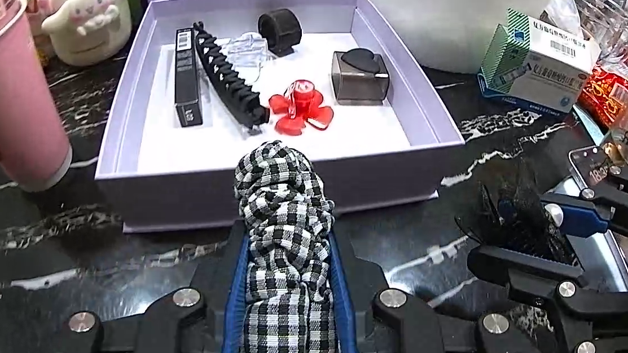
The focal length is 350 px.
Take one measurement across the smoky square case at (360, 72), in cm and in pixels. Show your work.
Physical size ≈ 5.0 cm
Edge pixels: (360, 48), (360, 105)
Size in the image = 105 - 48 = 57 px
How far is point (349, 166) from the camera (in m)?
0.193
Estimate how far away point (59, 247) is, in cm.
19.7
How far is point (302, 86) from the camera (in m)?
0.267
